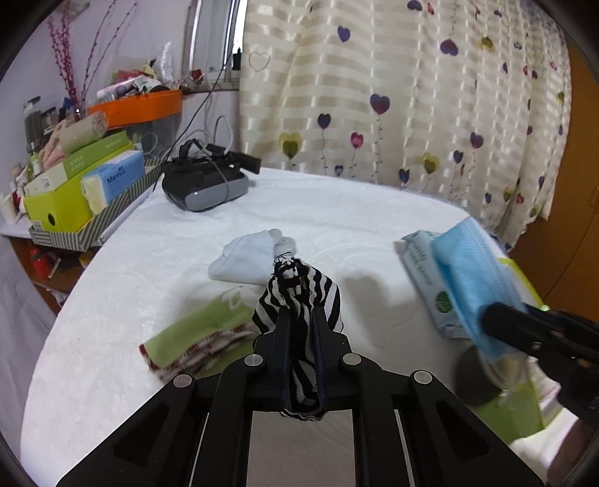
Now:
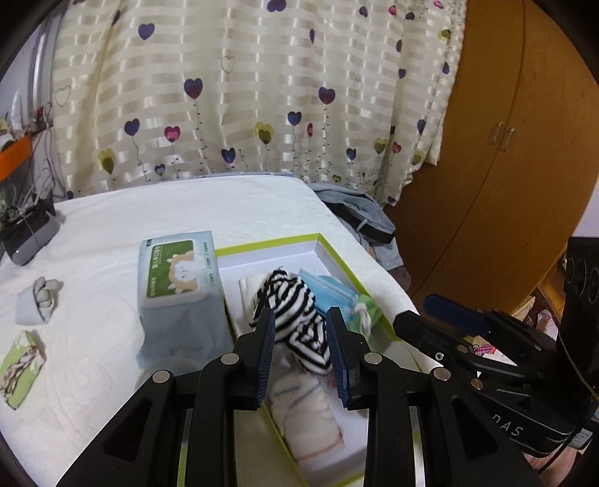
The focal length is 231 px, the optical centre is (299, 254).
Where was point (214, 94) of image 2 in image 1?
[402, 116]
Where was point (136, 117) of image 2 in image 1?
[329, 113]
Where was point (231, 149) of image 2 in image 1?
[407, 170]
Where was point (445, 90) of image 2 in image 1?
[559, 151]
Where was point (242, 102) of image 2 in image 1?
[420, 131]
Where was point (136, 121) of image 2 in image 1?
[328, 116]
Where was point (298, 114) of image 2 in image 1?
[461, 154]
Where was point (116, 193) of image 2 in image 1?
[320, 178]
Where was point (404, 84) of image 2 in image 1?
[530, 140]
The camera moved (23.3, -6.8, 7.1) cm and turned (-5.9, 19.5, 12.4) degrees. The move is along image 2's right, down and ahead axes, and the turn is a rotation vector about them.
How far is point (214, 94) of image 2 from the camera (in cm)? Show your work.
In image 1: (402, 116)
Lens distortion: too large to triangulate
Depth by eye ≈ 46.1 cm
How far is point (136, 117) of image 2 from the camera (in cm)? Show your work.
In image 1: (329, 113)
Lens distortion: too large to triangulate
Depth by eye ≈ 39.9 cm
